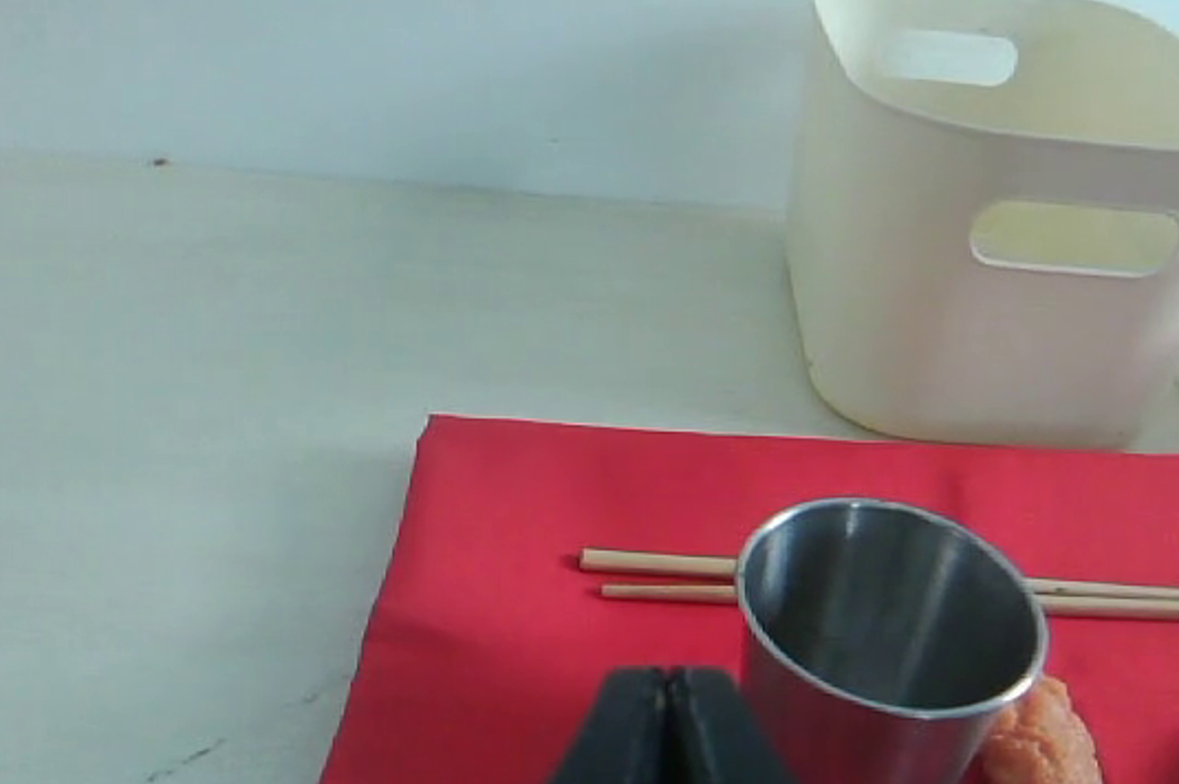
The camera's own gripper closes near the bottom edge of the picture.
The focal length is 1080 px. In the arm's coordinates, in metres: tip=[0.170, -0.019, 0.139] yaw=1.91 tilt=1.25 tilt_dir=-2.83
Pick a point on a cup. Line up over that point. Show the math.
Cup: at (889, 641)
Going straight down, the gripper lands: below the image
Gap right in the image ≈ 0.076 m
Gap up in the image ≈ 0.138 m
Image right, in the arm's axes = (cos(yaw), sin(yaw)) = (cos(1.91), sin(1.91)) = (-0.333, 0.943)
Image up, in the arm's axes = (-sin(yaw), cos(yaw)) = (-0.943, -0.333)
Move = gap right × image right + gap up × image up = 0.076 × (-0.333, 0.943) + 0.138 × (-0.943, -0.333) = (-0.155, 0.026) m
Target = tip + move = (0.170, -0.019) + (-0.155, 0.026) = (0.015, 0.007) m
Length of the move = √((-0.155)² + 0.026²) = 0.157 m
Lined up already (within 0.02 m)? 0.157 ≥ 0.02, so no
